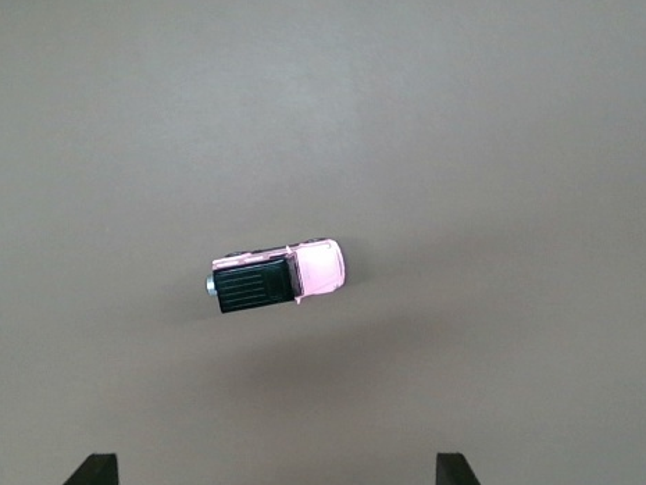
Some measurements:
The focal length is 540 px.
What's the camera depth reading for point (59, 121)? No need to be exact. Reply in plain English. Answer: Approximately 20 inches.
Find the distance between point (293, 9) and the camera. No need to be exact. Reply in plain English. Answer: Somewhere near 20 inches.
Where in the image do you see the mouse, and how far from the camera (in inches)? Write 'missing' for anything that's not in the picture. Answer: missing
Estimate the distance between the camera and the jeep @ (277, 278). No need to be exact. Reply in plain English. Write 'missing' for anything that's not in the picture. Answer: The jeep @ (277, 278) sits about 20 inches away.
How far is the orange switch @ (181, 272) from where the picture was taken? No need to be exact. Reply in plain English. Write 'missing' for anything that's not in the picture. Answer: missing
